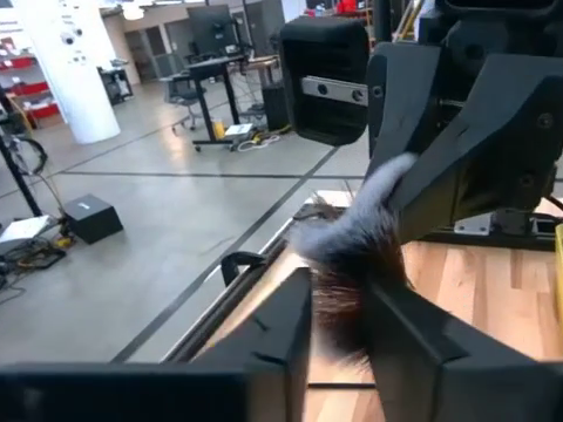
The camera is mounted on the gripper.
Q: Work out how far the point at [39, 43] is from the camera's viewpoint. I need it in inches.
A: 186.4 inches
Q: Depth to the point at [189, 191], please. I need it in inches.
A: 138.6 inches
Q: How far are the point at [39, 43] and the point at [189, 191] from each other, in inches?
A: 119.6 inches
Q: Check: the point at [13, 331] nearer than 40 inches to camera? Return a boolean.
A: false
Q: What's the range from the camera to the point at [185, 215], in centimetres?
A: 308.6 centimetres
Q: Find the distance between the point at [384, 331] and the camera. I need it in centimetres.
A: 8.1 centimetres
